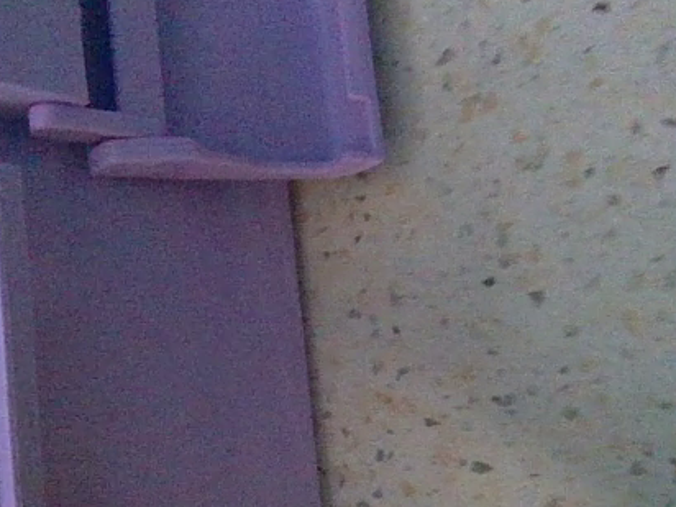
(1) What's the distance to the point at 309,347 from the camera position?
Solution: 13.6cm
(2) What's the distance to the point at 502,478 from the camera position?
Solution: 10.9cm
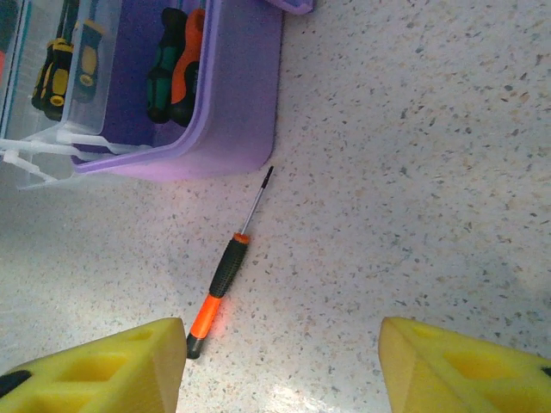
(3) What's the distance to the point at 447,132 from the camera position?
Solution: 16.8cm
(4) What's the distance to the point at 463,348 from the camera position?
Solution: 7.1cm
